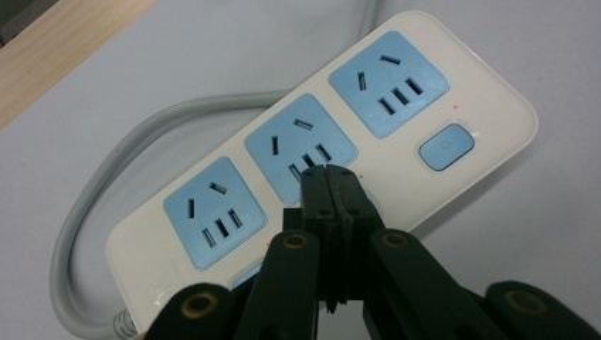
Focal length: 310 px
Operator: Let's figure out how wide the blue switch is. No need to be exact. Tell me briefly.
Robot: It measures about 11 millimetres.
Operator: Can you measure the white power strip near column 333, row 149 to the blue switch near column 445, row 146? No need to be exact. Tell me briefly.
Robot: Around 40 millimetres.
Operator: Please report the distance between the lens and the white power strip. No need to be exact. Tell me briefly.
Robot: I'd estimate 116 millimetres.
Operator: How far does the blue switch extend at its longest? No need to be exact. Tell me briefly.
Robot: I'd say 18 millimetres.
